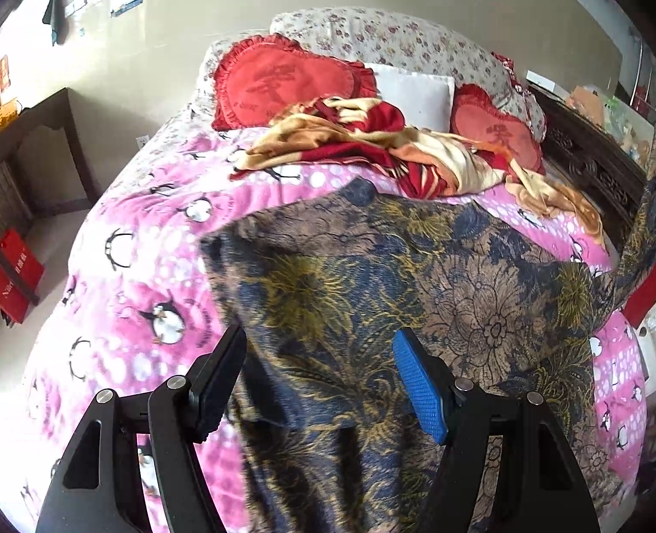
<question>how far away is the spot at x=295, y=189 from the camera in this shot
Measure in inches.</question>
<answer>around 11.5 inches</answer>
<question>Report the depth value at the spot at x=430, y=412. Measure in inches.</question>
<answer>around 2.8 inches</answer>
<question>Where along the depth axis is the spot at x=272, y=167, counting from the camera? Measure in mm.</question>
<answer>around 307 millimetres</answer>
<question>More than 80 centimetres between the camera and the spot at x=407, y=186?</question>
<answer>no</answer>
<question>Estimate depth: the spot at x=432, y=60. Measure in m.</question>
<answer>around 0.622 metres</answer>
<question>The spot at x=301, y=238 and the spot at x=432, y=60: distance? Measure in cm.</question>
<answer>around 83.9 centimetres</answer>
